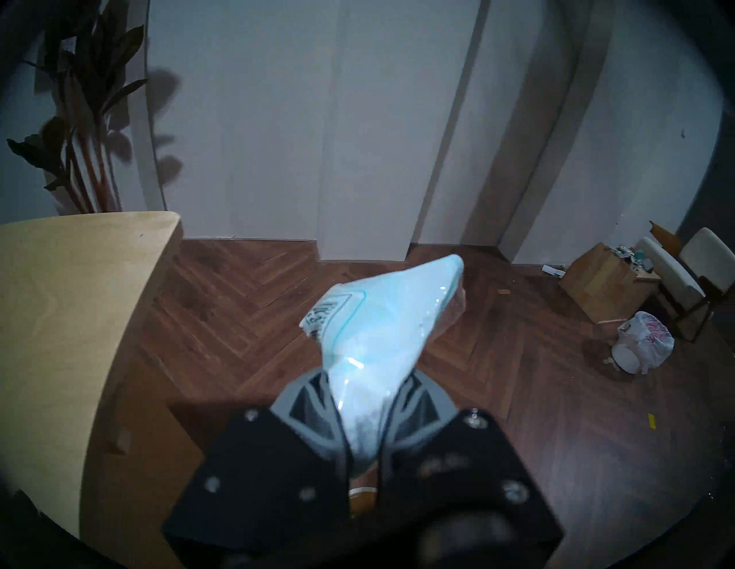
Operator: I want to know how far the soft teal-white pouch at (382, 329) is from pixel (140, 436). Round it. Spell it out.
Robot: thirty-seven centimetres
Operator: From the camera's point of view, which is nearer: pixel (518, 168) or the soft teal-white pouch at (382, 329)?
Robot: the soft teal-white pouch at (382, 329)
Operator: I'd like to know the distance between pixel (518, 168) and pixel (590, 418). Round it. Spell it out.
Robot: one hundred thirty-nine centimetres
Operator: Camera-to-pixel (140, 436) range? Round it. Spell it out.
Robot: twenty-eight centimetres
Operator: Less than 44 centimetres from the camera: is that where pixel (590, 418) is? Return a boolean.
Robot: false
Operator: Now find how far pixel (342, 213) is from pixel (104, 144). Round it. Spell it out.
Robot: one hundred six centimetres
